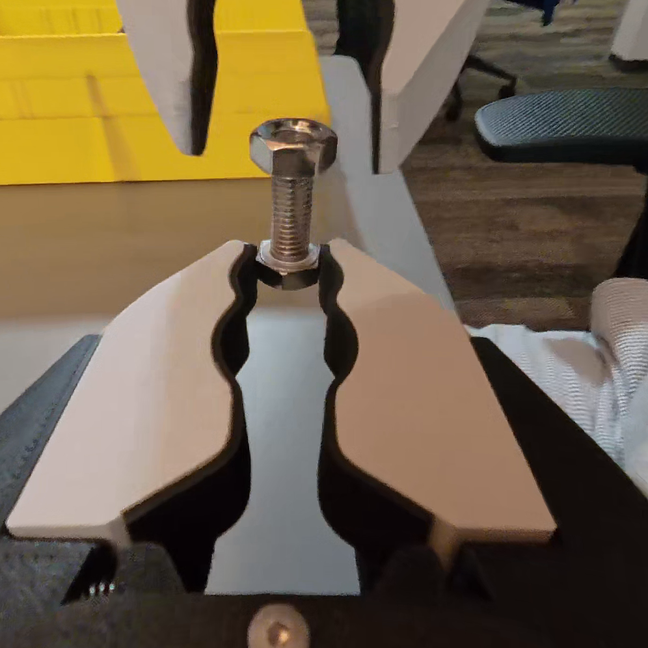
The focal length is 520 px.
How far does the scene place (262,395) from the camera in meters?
0.233

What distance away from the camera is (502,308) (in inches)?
54.63

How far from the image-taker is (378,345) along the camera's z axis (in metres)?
0.093

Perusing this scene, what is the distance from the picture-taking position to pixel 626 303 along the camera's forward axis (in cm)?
34.8

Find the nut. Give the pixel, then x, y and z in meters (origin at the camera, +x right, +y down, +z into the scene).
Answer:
[285, 262], at (-0.010, -0.016, 0.127)

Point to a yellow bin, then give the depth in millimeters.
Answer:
(43,102), 307 millimeters

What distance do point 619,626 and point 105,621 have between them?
2.06 inches

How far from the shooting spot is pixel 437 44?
10.0 centimetres

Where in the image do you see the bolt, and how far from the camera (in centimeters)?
[291,196], 11.6 centimeters

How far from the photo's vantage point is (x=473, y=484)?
7.2 centimetres

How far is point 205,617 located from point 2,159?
1.242 feet

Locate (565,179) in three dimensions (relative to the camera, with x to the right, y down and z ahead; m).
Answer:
(0.845, -0.532, 1.881)

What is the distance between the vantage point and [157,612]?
5.4cm

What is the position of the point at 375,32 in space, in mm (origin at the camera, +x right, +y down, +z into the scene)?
(131, -772, 1314)

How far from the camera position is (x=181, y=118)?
11.2 cm
